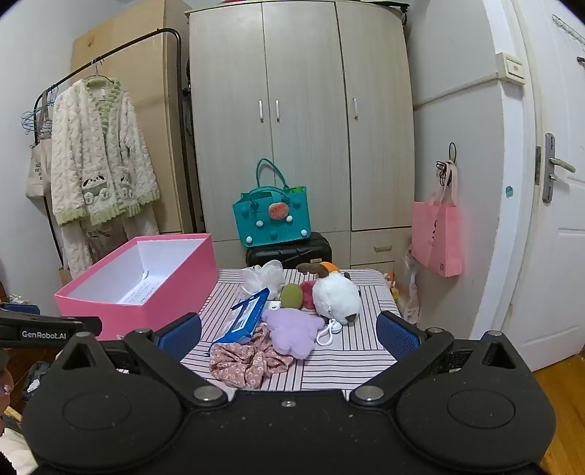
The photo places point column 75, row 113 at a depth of seventy-one centimetres.
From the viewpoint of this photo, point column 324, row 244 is one hundred fourteen centimetres away.
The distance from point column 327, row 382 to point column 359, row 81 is one hundred twenty-five centimetres.
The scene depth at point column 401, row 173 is one hundred twenty-three centimetres.
